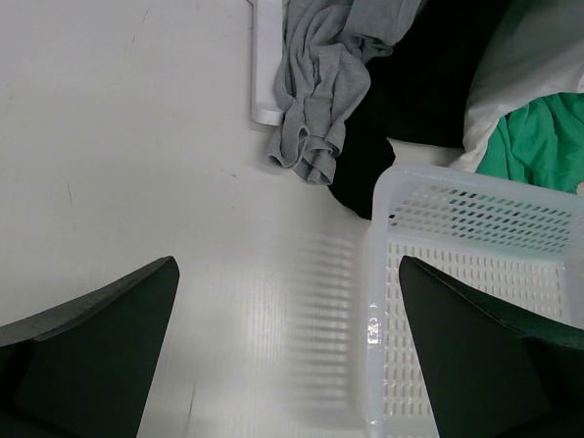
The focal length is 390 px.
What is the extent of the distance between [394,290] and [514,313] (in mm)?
324

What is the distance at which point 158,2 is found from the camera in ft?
1.362

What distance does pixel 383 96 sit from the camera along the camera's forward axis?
1.359ft

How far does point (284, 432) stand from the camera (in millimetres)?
344

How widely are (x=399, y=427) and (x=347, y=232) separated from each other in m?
0.195

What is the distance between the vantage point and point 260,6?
1.402ft

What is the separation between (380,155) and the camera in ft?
1.395

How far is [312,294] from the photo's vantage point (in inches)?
15.00

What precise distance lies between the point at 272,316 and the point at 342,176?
0.527 ft

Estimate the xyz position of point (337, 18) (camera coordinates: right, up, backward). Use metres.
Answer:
(0.051, 0.225, -0.429)

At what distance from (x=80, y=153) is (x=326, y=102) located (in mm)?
250

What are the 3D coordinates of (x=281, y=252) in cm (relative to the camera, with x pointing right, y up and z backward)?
(-1.0, -3.3, -38.4)

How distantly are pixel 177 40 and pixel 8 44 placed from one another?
0.517 ft

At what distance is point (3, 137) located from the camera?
0.343 meters

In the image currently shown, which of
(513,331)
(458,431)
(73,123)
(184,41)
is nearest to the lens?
(513,331)

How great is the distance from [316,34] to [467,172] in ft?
0.726

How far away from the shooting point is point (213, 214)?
375mm

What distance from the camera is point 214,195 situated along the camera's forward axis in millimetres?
380

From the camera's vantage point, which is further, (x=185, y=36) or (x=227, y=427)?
(x=185, y=36)

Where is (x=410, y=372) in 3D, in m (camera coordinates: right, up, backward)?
(0.120, -0.156, -0.387)

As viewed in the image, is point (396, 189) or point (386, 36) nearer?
point (396, 189)

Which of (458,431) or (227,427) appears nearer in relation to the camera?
(458,431)

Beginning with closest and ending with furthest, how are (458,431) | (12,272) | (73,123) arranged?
(458,431), (12,272), (73,123)
